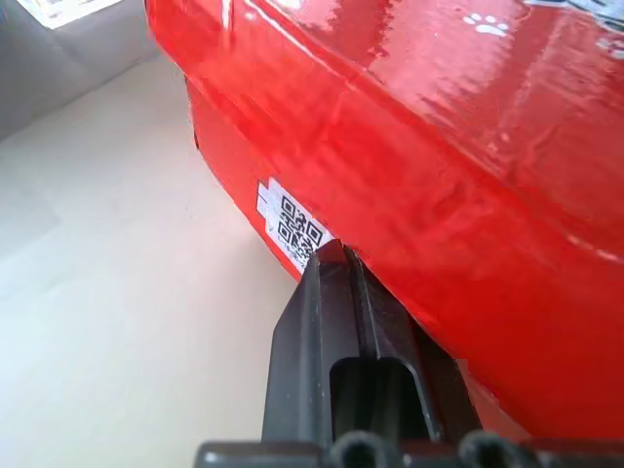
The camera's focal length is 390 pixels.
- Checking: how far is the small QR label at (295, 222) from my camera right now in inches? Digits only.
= 4.1
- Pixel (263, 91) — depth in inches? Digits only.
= 3.2
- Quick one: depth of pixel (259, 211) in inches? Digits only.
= 4.8
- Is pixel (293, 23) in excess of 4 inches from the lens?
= No
